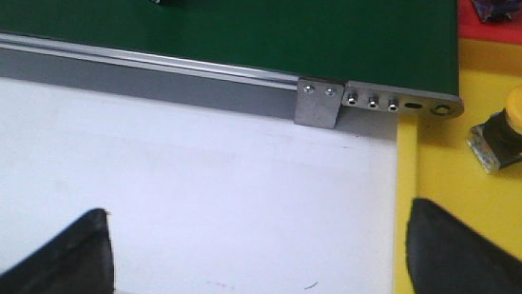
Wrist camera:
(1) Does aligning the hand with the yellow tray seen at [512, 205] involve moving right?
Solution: yes
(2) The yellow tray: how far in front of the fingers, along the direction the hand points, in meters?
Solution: 0.210 m
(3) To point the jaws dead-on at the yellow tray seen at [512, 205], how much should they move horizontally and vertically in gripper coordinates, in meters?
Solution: 0.188 m to the right, then 0.119 m down
